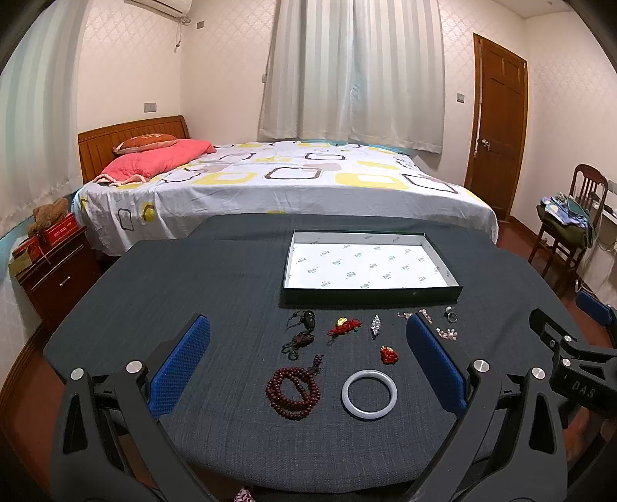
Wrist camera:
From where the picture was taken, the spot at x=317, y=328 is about 0.35 m away.
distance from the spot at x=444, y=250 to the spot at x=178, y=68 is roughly 2.70 m
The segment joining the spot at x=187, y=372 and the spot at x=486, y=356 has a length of 0.40 m.
